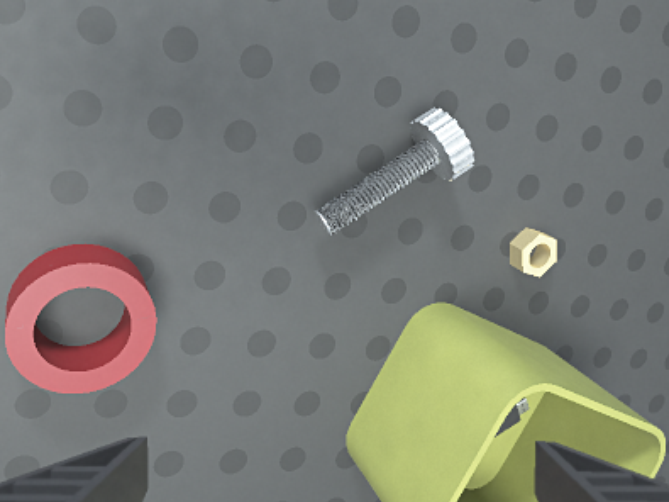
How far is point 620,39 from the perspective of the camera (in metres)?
0.31

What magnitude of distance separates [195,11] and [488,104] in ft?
0.43

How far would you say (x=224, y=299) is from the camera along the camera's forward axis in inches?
11.10

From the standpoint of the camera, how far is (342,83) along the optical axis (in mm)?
269

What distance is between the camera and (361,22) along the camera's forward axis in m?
0.26

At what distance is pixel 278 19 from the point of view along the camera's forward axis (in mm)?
250

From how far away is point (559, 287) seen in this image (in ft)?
1.16

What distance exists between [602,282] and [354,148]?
165 mm

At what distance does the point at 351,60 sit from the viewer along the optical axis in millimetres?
267

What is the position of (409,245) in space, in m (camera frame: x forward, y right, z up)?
(0.308, 0.033, 0.003)

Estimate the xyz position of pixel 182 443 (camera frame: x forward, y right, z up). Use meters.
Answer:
(0.298, -0.063, -0.080)

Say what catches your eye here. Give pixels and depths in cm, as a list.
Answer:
- nut [541, 255]: 33.5 cm
- bolt [431, 150]: 27.4 cm
- bin [449, 431]: 27.9 cm

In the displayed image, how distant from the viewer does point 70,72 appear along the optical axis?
0.752 ft

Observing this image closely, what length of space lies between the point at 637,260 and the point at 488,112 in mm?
132
